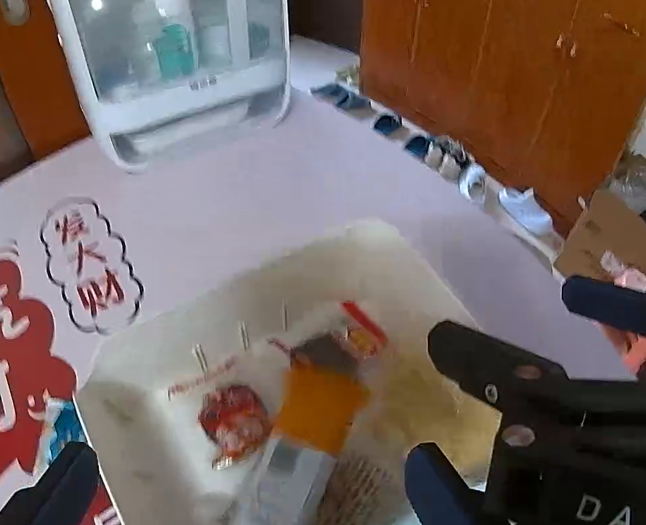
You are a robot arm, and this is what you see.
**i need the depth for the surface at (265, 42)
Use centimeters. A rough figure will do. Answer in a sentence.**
The distance between the lens and the surface at (265, 42) is 44 cm.

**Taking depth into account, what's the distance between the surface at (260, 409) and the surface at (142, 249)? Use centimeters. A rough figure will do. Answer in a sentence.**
A straight line from the surface at (260, 409) to the surface at (142, 249) would be 22 cm long.

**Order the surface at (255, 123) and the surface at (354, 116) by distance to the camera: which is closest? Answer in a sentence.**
Of the surface at (255, 123) and the surface at (354, 116), the lower depth value goes to the surface at (255, 123).

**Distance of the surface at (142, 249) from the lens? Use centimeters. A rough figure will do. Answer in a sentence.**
The surface at (142, 249) has a depth from the camera of 39 cm.

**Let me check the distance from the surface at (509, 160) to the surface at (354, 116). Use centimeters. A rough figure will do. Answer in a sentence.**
A string stretched from the surface at (509, 160) to the surface at (354, 116) would measure 79 cm.

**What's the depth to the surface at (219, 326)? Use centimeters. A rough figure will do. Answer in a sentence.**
The distance from the camera to the surface at (219, 326) comes out to 28 cm.

